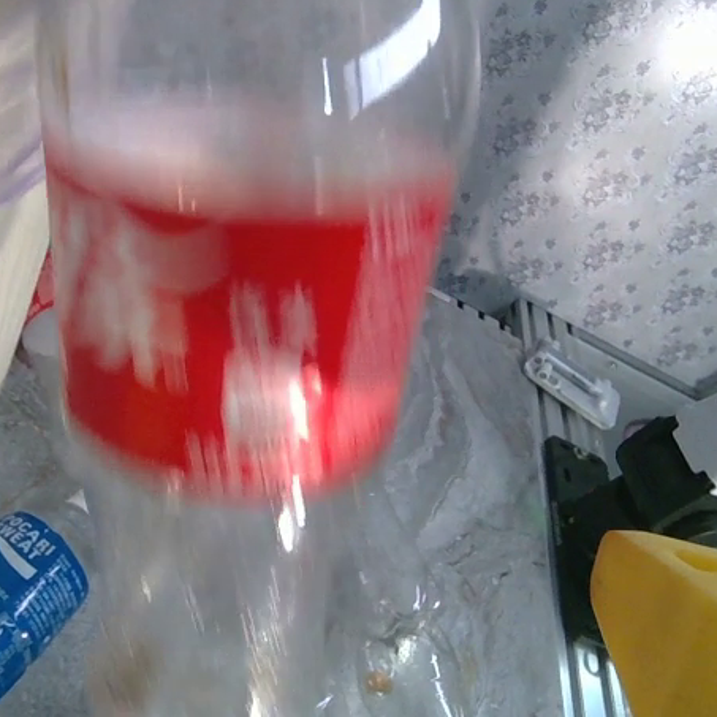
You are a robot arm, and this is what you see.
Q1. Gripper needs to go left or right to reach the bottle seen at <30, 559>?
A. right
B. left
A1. B

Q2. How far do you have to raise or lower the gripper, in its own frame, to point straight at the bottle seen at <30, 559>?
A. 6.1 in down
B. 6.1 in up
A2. A

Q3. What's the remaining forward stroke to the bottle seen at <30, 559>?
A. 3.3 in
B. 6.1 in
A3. B

